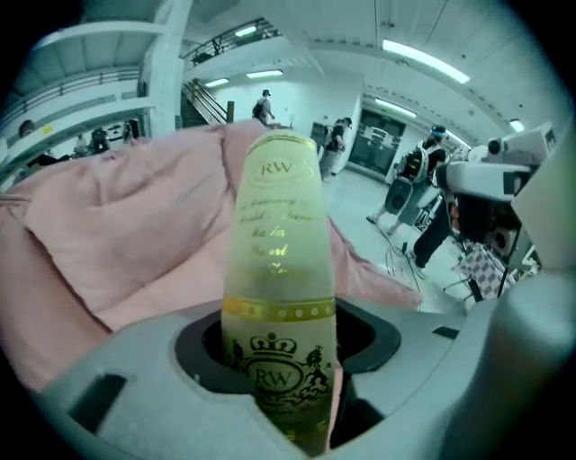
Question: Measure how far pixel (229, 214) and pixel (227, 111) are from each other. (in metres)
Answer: 4.153

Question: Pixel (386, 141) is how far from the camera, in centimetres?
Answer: 414.5

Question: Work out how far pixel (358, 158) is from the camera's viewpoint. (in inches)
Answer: 196.5

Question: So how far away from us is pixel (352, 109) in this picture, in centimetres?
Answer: 257.7

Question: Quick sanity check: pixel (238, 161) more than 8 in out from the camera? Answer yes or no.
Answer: yes

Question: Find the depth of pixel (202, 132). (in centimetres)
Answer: 22.3

